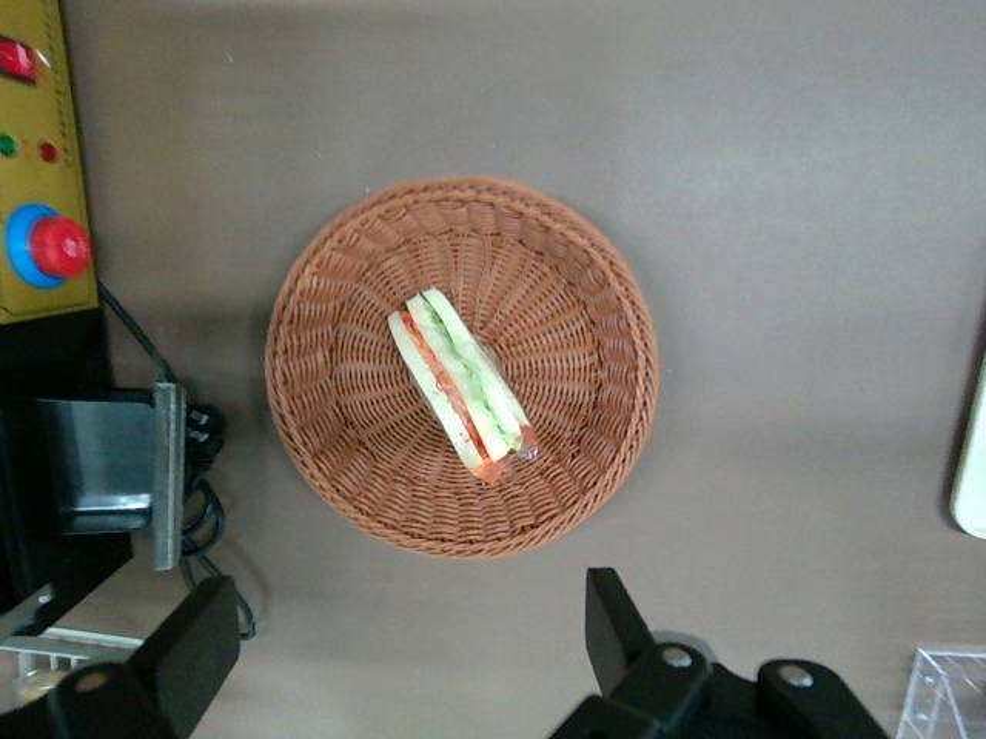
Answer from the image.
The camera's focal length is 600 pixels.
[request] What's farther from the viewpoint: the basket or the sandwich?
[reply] The basket.
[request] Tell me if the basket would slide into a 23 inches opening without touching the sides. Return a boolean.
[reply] true
